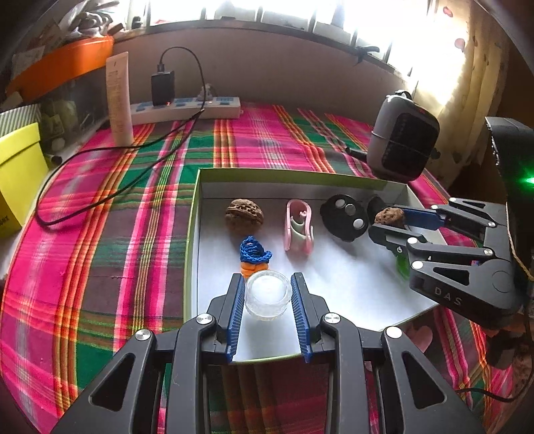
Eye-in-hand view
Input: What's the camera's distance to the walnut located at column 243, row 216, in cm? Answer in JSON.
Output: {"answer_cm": 15.5}
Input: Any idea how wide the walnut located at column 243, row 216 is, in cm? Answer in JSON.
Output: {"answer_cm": 2.9}
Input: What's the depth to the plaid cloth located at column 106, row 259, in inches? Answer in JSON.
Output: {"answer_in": 5.2}
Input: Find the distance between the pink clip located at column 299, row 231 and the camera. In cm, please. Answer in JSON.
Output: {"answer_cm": 16.8}
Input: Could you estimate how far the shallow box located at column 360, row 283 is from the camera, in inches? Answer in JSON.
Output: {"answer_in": 6.1}
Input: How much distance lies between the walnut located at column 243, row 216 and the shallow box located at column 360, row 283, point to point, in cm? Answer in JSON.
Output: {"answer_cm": 11.1}
